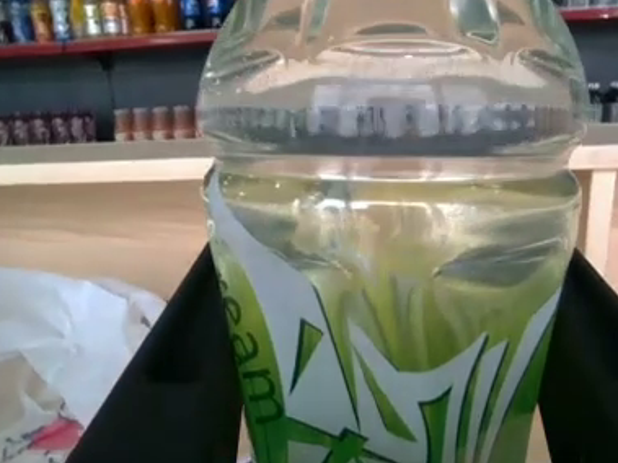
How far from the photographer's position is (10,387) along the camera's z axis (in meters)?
0.403

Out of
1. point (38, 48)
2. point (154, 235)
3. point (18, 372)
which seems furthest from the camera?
point (38, 48)

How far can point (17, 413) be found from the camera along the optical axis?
39.3cm

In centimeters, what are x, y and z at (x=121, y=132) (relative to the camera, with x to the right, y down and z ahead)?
(-66.6, -35.3, 197.0)

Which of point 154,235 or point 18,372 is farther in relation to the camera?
point 154,235

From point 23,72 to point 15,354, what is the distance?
181.3 cm

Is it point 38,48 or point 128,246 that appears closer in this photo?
point 128,246

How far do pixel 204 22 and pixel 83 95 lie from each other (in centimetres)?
53.7

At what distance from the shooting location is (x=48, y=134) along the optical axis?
1884mm

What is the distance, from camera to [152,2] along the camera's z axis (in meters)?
1.782

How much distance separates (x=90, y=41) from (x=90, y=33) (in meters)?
0.027

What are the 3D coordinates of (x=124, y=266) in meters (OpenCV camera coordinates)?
(-0.198, 0.038, 0.595)

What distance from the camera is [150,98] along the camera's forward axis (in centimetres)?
198.5

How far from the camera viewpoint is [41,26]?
1.776 meters

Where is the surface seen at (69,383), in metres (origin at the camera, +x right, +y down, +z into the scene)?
(-0.170, 0.109, 0.391)

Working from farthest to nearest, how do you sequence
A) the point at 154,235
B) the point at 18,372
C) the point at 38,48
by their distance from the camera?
1. the point at 38,48
2. the point at 154,235
3. the point at 18,372

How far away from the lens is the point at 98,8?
176.7 cm

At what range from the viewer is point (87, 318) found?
0.407 meters

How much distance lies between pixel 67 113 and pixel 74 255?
1.481m

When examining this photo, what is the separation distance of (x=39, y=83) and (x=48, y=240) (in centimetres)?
158.7

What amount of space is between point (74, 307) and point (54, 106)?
1809 mm

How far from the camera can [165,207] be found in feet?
1.844
